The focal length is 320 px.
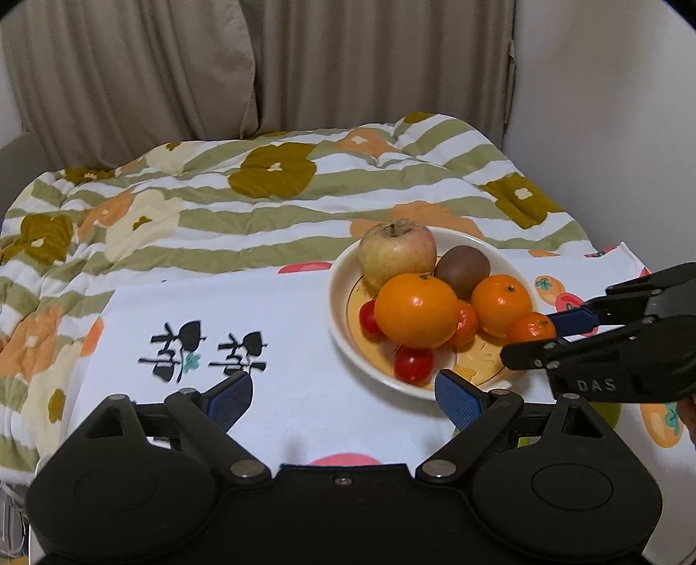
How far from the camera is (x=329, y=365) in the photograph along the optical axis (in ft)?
0.870

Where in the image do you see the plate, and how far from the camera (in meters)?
(344,278), 0.300 meters

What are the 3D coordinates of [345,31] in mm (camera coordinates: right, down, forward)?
(9, -988, 876)

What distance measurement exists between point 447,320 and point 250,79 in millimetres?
1042

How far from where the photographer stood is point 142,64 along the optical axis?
2.545 ft

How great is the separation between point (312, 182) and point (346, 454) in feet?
2.299

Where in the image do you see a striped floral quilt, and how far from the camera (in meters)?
(218,204), 0.765 meters

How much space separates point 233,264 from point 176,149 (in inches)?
27.68

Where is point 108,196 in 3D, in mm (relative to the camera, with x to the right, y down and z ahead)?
(-832, -372, 882)

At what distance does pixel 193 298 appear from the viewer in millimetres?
320

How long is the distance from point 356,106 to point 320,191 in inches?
24.18

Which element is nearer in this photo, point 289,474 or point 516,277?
point 289,474

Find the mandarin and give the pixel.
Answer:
(532, 328)

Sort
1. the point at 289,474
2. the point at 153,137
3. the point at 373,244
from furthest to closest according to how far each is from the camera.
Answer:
the point at 153,137
the point at 373,244
the point at 289,474

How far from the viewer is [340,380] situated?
0.255m

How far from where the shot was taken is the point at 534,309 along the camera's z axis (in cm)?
25.5

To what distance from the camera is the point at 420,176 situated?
2.499 ft

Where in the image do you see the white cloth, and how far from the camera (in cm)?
[283,313], 30.4 cm

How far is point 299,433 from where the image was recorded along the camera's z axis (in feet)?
0.739

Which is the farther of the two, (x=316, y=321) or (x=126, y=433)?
(x=316, y=321)

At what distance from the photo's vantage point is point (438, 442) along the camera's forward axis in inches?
8.50
